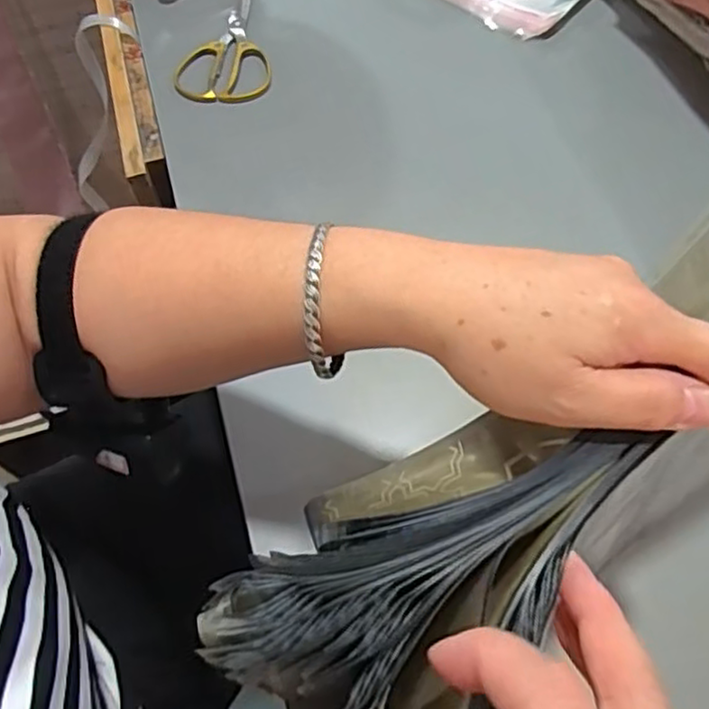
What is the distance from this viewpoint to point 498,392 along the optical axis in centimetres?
23.9

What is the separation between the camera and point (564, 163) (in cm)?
54.0

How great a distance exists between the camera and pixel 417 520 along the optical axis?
23.2cm

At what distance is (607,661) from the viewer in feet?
0.685

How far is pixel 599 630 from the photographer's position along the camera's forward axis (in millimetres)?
216

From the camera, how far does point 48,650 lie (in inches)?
11.04

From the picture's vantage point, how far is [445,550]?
9.03 inches

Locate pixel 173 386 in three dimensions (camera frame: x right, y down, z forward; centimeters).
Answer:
(-8.7, 1.1, 32.2)

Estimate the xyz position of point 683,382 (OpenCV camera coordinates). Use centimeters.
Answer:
(11.0, 0.5, 23.8)

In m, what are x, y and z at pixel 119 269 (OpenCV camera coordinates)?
(-0.102, -0.040, 0.279)

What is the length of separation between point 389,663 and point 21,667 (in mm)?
140

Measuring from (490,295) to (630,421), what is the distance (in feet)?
0.197

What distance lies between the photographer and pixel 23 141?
75.3 centimetres

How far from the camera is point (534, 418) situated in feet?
0.785

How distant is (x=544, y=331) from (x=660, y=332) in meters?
0.039
